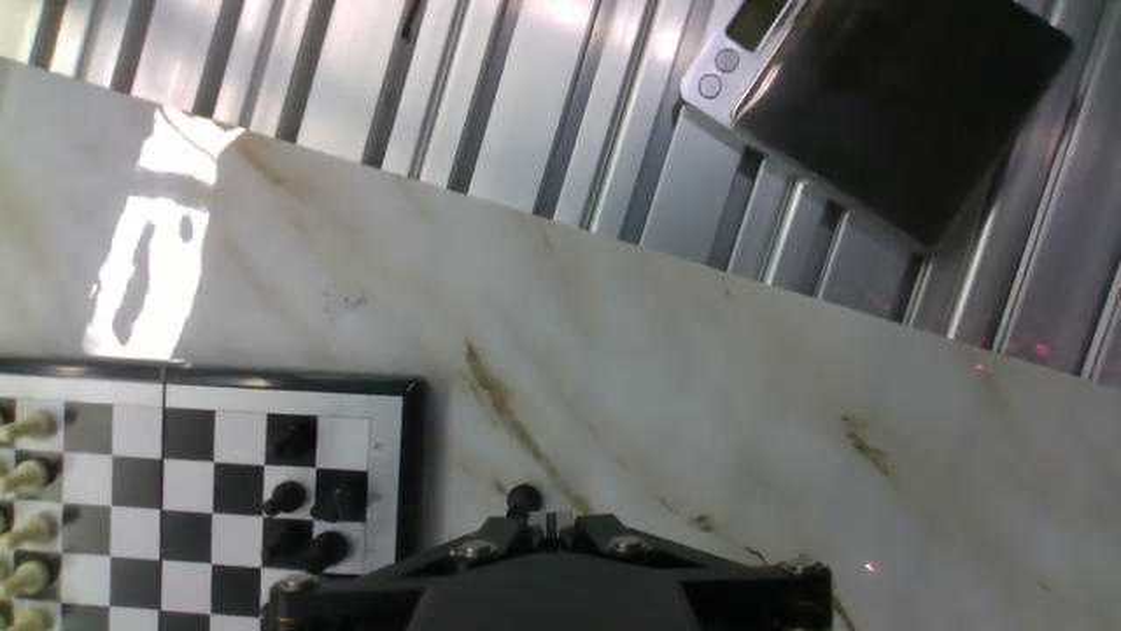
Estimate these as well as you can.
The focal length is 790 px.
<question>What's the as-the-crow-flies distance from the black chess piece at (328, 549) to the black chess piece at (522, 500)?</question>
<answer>8.4 cm</answer>
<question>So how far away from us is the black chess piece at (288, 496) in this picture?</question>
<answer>33.6 cm</answer>
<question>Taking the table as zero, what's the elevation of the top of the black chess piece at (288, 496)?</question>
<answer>2.9 cm</answer>
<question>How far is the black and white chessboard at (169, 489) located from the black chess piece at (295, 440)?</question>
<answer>6.1 cm</answer>
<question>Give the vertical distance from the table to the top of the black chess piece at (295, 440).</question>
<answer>1.7 cm</answer>
